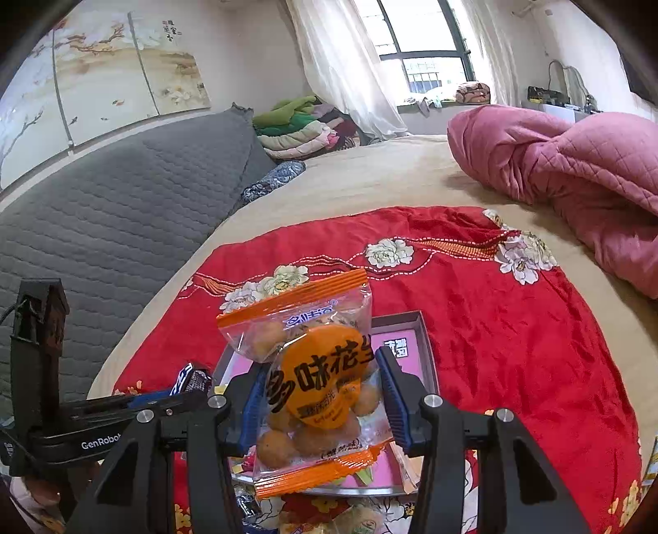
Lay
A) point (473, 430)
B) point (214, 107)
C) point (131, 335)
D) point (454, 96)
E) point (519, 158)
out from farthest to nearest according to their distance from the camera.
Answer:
point (454, 96) > point (214, 107) > point (131, 335) > point (519, 158) > point (473, 430)

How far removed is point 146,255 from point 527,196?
1152 mm

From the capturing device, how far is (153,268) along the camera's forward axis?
71.3 cm

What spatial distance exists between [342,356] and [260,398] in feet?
0.118

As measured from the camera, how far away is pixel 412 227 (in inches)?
20.19

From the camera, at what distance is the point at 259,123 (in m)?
1.521

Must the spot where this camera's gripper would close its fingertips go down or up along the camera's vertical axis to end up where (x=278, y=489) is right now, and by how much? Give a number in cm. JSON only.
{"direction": "down", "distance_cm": 4.6}

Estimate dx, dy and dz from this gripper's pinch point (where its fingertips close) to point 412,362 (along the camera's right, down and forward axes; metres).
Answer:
(0.105, 0.057, 0.159)

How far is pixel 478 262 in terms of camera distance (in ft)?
1.234

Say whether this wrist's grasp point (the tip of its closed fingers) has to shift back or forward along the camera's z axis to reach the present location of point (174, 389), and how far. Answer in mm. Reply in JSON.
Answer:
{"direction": "forward", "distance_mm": 37}

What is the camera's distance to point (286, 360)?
8.8 centimetres

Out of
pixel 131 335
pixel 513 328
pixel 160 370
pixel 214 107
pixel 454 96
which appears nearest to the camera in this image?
pixel 513 328

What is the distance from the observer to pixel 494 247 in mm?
375

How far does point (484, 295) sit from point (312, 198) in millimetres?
718

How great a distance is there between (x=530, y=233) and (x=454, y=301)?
246mm

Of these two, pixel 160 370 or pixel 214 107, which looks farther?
pixel 214 107

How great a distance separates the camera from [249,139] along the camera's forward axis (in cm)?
141.8

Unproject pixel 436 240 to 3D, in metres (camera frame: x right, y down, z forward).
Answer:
(0.213, -0.089, 0.449)

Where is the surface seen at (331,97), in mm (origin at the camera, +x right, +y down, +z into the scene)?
(49, -1838, 1941)

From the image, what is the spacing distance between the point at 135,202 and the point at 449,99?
9.508 feet

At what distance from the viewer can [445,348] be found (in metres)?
0.286

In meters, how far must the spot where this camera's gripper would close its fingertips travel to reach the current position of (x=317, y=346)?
0.040

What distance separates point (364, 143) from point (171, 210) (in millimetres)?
1934

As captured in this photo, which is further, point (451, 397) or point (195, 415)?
point (451, 397)

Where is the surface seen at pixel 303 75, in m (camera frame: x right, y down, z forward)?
(-0.232, -2.142, 1.875)

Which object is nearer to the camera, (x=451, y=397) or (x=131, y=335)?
(x=451, y=397)

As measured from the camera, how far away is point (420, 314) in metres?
0.315
